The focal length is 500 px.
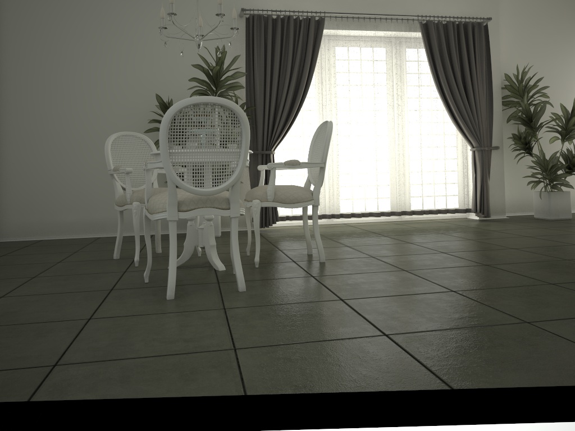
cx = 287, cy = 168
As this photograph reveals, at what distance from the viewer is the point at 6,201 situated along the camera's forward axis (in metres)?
5.57

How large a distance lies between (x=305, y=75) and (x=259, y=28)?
2.58 feet

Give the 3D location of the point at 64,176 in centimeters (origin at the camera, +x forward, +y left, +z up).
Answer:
(569, 256, -9)

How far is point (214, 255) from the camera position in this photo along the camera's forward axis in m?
3.48

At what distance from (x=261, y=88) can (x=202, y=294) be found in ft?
11.8

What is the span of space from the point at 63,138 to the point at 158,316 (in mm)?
4085

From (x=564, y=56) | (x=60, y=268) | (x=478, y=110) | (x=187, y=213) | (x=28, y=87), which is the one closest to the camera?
(x=187, y=213)

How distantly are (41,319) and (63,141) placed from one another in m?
3.84

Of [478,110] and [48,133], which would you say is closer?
[48,133]

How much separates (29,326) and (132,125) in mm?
3929

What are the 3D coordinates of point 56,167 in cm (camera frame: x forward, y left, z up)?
(568, 264, 1)

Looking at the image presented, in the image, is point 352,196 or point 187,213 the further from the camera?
point 352,196

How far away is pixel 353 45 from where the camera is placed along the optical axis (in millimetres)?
6306

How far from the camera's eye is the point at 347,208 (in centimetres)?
620

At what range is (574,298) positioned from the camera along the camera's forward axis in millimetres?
2403

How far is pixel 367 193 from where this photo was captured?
629 cm

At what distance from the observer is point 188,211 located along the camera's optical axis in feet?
8.77

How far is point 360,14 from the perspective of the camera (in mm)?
6185

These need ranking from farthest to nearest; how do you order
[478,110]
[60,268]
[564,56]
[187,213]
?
1. [564,56]
2. [478,110]
3. [60,268]
4. [187,213]

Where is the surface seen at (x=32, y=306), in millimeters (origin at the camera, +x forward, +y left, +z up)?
(2530, 1299, -705)

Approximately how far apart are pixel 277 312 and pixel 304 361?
0.63 meters

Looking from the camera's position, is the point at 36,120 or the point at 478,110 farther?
the point at 478,110

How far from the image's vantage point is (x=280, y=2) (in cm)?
621
